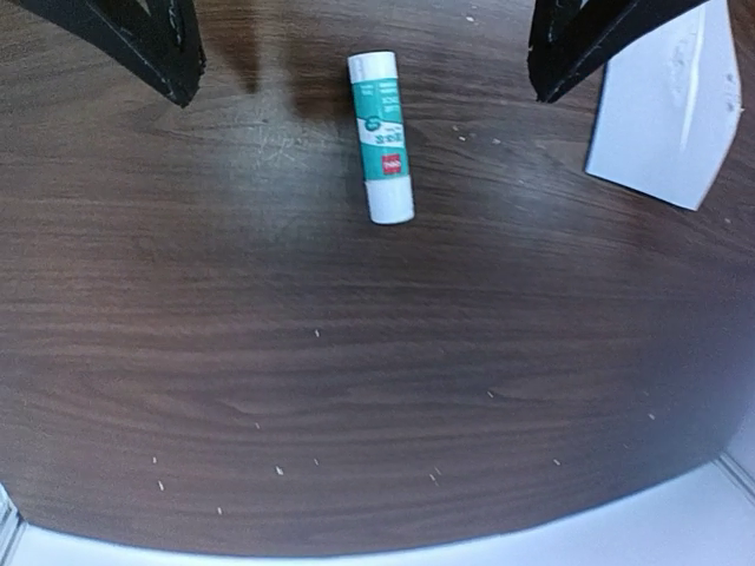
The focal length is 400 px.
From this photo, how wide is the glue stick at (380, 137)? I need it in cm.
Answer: 2.2
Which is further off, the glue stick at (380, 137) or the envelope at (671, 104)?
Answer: envelope
